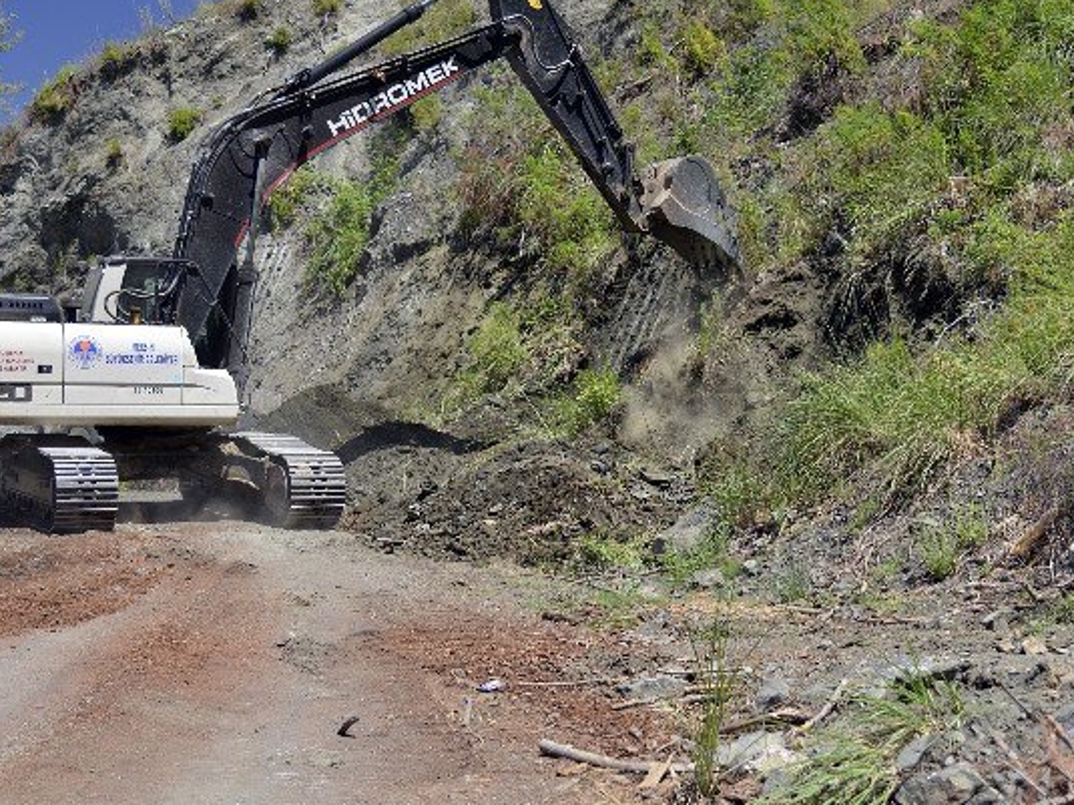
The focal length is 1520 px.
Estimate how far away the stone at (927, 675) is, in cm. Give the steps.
Opposite edges: (869, 687), (972, 665)
Real size ~ 39.9 cm
Apparent size = sqrt((972 - 869)**2 + (687 - 665)**2) = 105 px
Distance = focal length * real size / apparent size = 1520 * 39.9 / 105 = 577.6 cm
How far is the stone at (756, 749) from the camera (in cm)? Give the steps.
Opposite edges: (718, 762), (787, 745)
Real size ~ 26.5 cm
Apparent size = sqrt((787 - 718)**2 + (762 - 745)**2) = 71 px
Distance = focal length * real size / apparent size = 1520 * 26.5 / 71 = 567.3 cm
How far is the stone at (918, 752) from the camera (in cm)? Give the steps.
Opposite edges: (927, 733), (900, 770)
Real size ~ 15.3 cm
Apparent size = sqrt((927 - 900)**2 + (770 - 733)**2) = 46 px
Distance = focal length * real size / apparent size = 1520 * 15.3 / 46 = 505.6 cm
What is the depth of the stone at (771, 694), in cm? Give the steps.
Opposite edges: (754, 694), (789, 694)
Real size ~ 14.6 cm
Apparent size = 789 - 754 = 35 px
Distance = focal length * real size / apparent size = 1520 * 14.6 / 35 = 634.1 cm
